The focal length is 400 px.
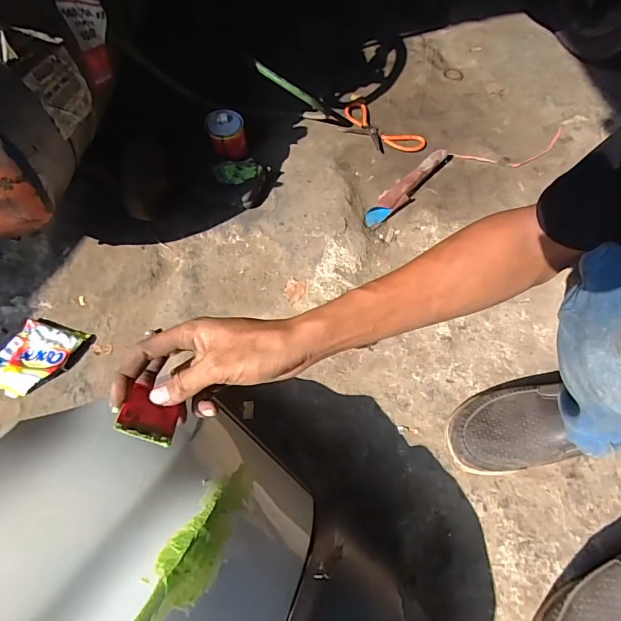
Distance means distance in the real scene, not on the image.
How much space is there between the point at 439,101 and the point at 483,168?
0.762 feet

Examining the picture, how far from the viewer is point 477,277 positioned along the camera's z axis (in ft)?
1.208

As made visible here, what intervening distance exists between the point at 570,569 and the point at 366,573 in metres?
0.293

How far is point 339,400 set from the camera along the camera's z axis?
23.70 inches

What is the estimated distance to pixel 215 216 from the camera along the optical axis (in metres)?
0.764

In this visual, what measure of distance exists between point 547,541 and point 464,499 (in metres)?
0.110

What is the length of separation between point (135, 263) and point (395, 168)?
547mm

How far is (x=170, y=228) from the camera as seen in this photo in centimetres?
76.5

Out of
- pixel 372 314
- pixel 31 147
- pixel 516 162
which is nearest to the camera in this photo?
pixel 372 314

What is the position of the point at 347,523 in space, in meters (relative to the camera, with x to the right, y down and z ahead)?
(0.052, 0.261, 0.515)

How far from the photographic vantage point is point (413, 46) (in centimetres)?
101.1

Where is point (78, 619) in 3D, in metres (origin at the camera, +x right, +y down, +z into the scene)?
(-0.143, 0.193, 0.286)

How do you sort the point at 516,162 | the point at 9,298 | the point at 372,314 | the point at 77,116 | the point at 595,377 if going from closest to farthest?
1. the point at 595,377
2. the point at 372,314
3. the point at 77,116
4. the point at 9,298
5. the point at 516,162

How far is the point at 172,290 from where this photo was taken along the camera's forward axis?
730 millimetres

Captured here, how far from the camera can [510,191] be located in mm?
772

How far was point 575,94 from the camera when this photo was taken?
34.68 inches

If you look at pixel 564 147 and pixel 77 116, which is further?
pixel 564 147

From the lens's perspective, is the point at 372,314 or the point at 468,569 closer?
the point at 372,314

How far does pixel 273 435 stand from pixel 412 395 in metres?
0.209

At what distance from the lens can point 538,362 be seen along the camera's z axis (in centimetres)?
61.5

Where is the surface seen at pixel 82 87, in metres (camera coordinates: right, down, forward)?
(-0.294, -0.297, 0.542)

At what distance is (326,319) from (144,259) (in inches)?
20.67

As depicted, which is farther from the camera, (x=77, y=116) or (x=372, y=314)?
(x=77, y=116)
